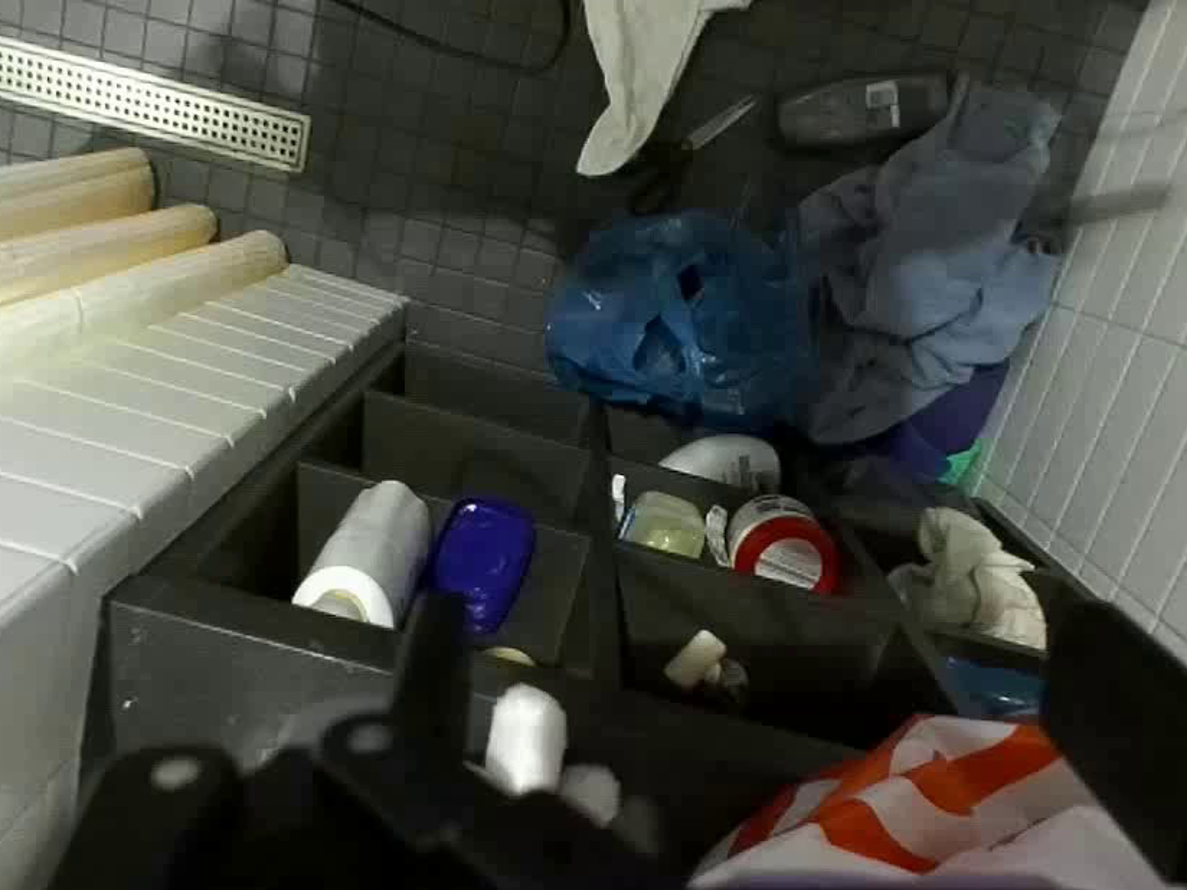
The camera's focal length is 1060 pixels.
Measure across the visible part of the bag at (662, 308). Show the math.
Actual span ≈ 33.7 cm
Edge pixels: (560, 282), (813, 346)
Span in pixels = √((813 - 560)² + (346 - 282)²) = 261 px
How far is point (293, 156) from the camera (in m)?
1.37
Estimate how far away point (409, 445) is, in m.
1.08
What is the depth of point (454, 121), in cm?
136.4
